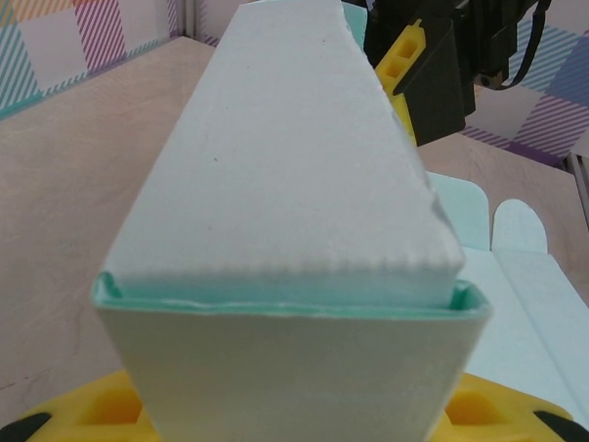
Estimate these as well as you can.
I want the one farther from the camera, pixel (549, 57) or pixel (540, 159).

pixel (540, 159)

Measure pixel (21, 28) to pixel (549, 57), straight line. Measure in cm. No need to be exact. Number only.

73

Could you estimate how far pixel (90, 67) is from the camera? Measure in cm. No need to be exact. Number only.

58

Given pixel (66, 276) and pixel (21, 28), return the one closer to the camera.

pixel (66, 276)

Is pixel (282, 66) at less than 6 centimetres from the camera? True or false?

false

